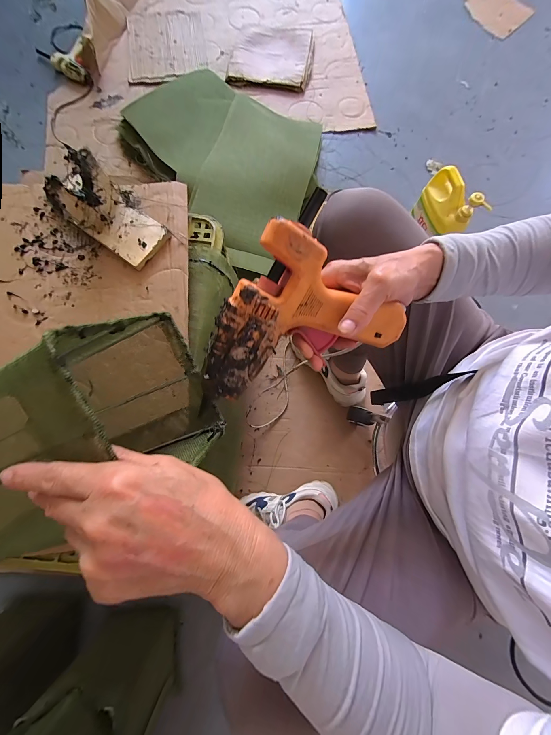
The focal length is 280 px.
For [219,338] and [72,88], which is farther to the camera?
[72,88]

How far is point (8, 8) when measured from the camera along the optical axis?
3.349 ft

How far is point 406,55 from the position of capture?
3.368 ft

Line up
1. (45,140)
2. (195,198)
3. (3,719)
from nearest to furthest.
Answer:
(3,719) < (195,198) < (45,140)

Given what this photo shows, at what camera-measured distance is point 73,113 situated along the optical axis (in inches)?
36.88

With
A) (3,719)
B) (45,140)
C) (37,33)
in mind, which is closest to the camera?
(3,719)

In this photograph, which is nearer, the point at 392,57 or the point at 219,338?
the point at 219,338

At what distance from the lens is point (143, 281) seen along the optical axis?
1.469ft

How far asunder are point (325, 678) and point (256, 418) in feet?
1.849

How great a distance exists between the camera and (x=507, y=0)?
1080mm

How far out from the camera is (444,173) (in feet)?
2.165

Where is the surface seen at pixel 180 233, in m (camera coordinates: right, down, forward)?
(-0.155, -0.218, 0.462)

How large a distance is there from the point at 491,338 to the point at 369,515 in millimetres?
294

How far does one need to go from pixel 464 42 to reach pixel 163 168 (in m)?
1.217

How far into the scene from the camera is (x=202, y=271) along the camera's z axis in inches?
18.88

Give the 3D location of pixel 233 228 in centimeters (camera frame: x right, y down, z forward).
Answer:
(-11.3, -37.4, 76.2)

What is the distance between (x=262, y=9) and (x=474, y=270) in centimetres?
147.9

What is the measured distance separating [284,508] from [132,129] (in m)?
1.118

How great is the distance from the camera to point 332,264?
0.259 metres

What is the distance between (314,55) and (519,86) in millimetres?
725

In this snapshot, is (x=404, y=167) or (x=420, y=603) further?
(x=404, y=167)

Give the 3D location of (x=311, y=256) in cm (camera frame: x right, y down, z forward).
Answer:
(2.8, -8.5, 21.7)

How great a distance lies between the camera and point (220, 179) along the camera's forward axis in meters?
0.763
